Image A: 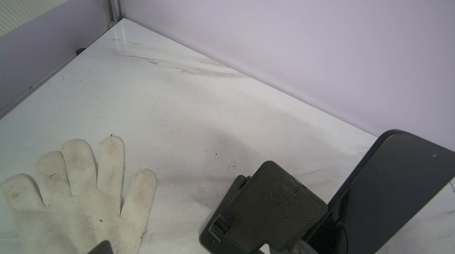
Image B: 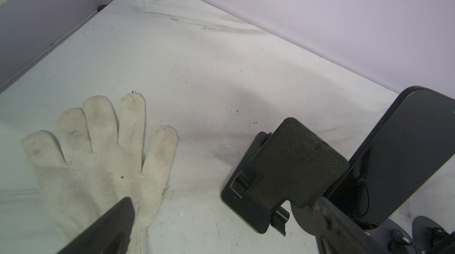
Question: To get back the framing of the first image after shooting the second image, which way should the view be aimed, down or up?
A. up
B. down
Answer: A.

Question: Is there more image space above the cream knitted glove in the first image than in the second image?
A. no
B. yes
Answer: B.

